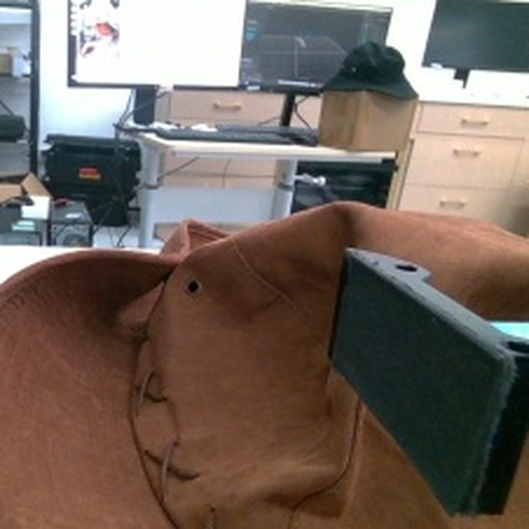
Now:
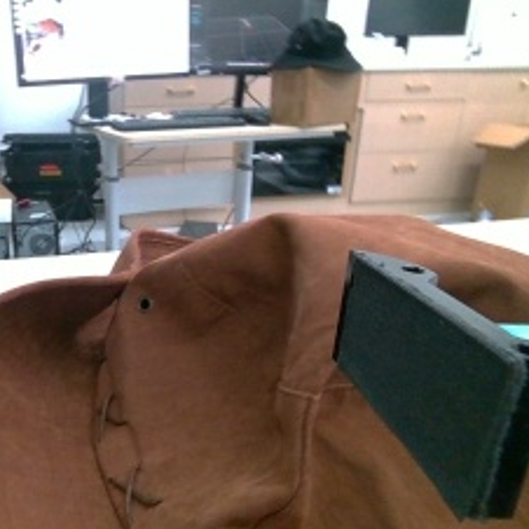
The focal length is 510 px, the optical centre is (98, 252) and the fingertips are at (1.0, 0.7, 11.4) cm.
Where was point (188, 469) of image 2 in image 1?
[228, 447]
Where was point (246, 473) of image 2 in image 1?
[290, 454]
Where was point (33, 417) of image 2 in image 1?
[74, 384]
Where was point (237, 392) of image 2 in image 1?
[284, 377]
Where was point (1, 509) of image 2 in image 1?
[41, 460]
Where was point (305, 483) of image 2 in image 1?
[353, 464]
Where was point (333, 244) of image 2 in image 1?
[400, 233]
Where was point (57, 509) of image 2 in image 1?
[93, 470]
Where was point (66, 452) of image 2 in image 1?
[104, 421]
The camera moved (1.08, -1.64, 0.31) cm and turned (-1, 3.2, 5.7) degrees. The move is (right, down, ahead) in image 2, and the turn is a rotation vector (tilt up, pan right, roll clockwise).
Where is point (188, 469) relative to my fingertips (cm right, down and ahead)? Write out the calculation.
Same point in image 1: (228, 447)
Lens distortion: small
Corrected for the turn = (228, 447) rotated by (1, -3.2, -5.7) degrees = (215, 422)
Disparity in y = 422 - 469 = -47 px
Pixels from centre = 422 - 252 = 170 px
Depth = (focal length * move down - pixels from centre * move ahead) / disparity = (510 * (-1.64) - 170 * 0.31) / (-47) = (-836.4 - 52.7) / (-47) = -889.1 / (-47) = 18.9 cm
Right of the camera = (x - centre x) * depth / focal length = (188 - 98) * 18.9 / 510 = 3.3 cm
Down from the camera = (y - centre y) * depth / focal length = (469 - 252) * 18.9 / 510 = 8.0 cm
From the fingertips = (right, down, depth) - fingertips = (3.3, 8.0, 18.9) - (1.0, 0.7, 11.4) = (2.3, 7.3, 7.5) cm
If I closed now, would that point be between the fingertips? no
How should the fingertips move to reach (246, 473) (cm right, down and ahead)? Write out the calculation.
Same point in image 1: (290, 454)
Lens distortion: small
Corrected for the turn = (290, 454) rotated by (1, -3.2, -5.7) degrees = (275, 422)
Disparity in y = 422 - 473 = -51 px
Pixels from centre = 422 - 252 = 170 px
Depth = (focal length * move down - pixels from centre * move ahead) / disparity = (510 * (-1.64) - 170 * 0.31) / (-51) = (-836.4 - 52.7) / (-51) = -889.1 / (-51) = 17.4 cm
Right of the camera = (x - centre x) * depth / focal length = (246 - 98) * 17.4 / 510 = 5.0 cm
Down from the camera = (y - centre y) * depth / focal length = (473 - 252) * 17.4 / 510 = 7.5 cm
From the fingertips = (right, down, depth) - fingertips = (5.0, 7.5, 17.4) - (1.0, 0.7, 11.4) = (4.0, 6.8, 6.0) cm
If I closed now, would that point be between the fingertips? no
